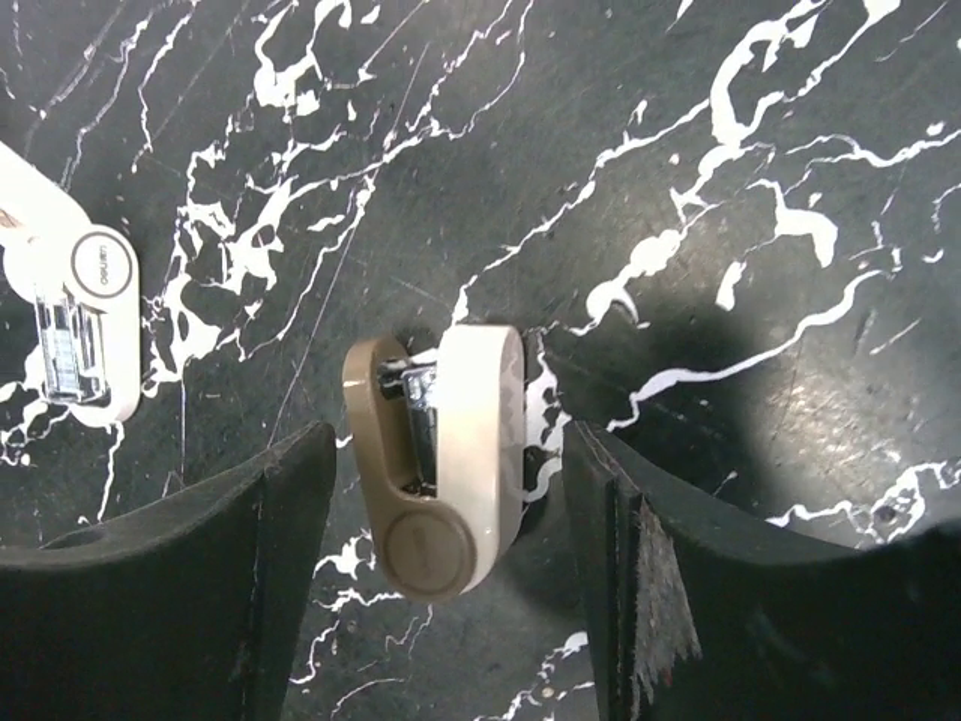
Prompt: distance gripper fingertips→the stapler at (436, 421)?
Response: 5 mm.

